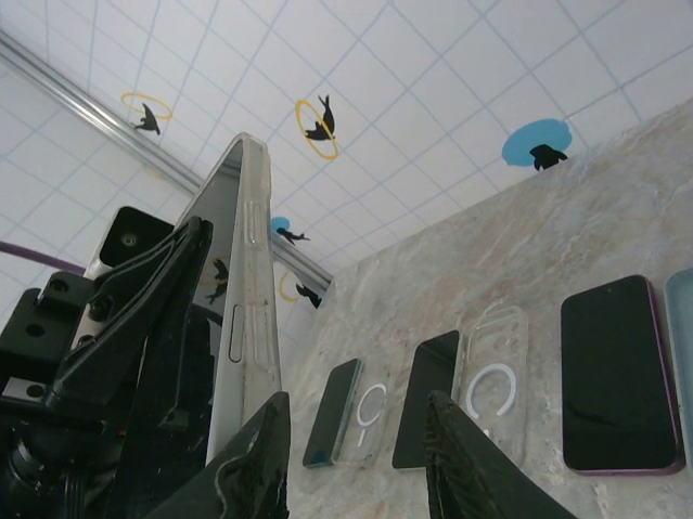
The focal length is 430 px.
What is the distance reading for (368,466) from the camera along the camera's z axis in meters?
0.452

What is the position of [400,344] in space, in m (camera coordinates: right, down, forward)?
(0.071, 0.110, 0.553)

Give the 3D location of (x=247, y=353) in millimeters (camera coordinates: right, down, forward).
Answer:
(-25, 24, 110)

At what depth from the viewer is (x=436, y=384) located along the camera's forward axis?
1.417ft

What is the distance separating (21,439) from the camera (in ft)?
0.633

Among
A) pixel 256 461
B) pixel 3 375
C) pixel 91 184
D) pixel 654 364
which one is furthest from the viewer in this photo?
pixel 91 184

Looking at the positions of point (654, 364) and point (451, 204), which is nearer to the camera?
point (654, 364)

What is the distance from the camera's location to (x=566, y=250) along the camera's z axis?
0.415 metres

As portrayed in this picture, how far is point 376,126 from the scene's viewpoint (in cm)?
60.8

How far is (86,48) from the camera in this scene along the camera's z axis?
708mm

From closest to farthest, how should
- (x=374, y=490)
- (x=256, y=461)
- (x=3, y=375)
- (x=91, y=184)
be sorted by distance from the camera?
(x=256, y=461)
(x=3, y=375)
(x=374, y=490)
(x=91, y=184)

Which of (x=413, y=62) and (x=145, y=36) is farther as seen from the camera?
(x=145, y=36)

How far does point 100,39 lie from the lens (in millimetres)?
681

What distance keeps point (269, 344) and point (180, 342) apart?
73 mm

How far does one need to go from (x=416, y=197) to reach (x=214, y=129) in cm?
37.5

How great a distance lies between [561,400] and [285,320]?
672mm

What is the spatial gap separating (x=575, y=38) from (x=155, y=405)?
0.491 m

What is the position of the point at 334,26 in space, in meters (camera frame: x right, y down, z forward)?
(-0.015, -0.285, 0.516)

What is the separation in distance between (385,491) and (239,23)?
591mm

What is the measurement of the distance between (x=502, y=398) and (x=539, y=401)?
0.036 m

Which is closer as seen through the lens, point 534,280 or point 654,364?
point 654,364

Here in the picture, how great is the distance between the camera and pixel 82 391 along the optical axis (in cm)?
16.1

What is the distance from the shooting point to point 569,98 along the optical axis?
0.472m
